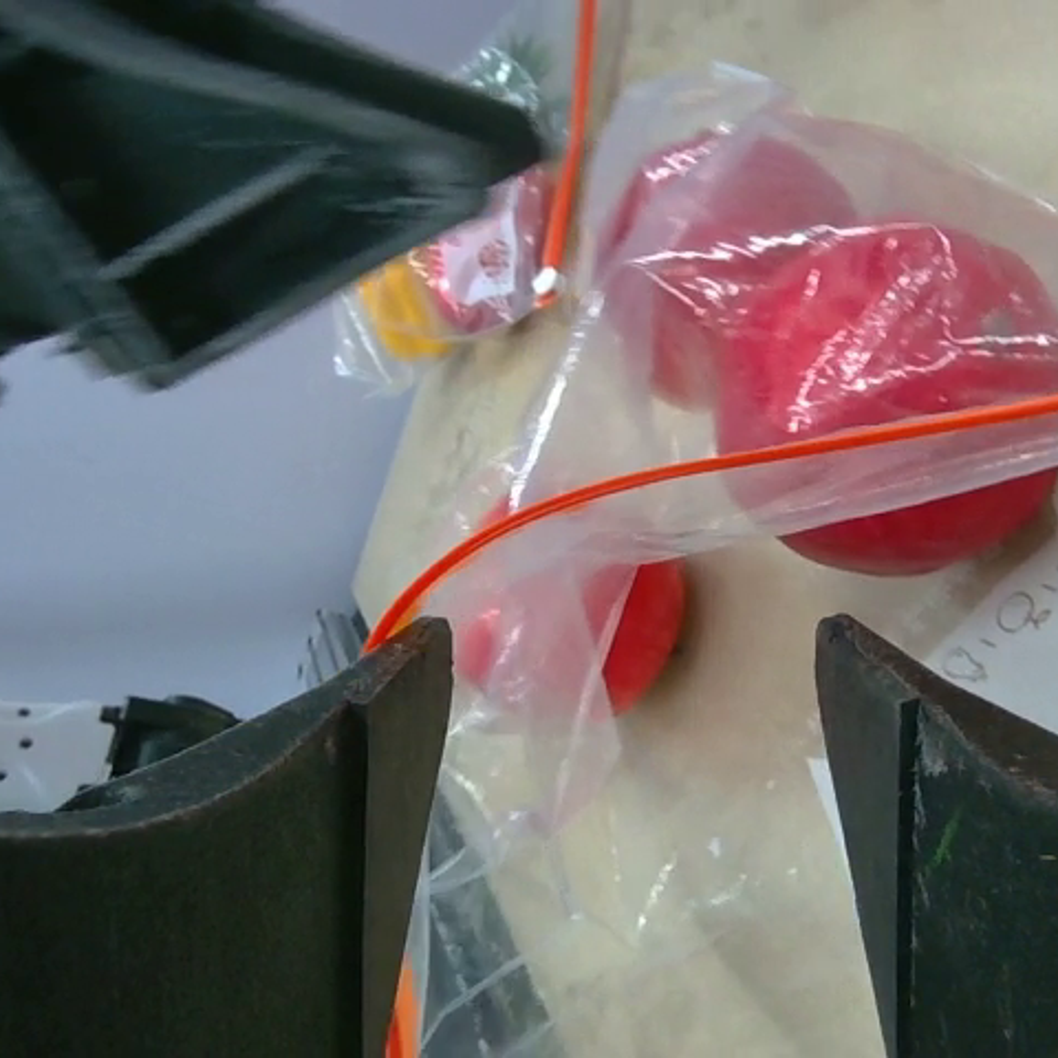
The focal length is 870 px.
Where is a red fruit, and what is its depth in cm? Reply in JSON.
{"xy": [719, 232], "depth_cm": 18.9}
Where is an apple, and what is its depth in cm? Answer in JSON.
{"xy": [651, 618], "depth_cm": 27.1}
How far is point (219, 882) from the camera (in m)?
0.07
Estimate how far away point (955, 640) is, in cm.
19.8
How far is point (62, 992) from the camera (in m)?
0.05
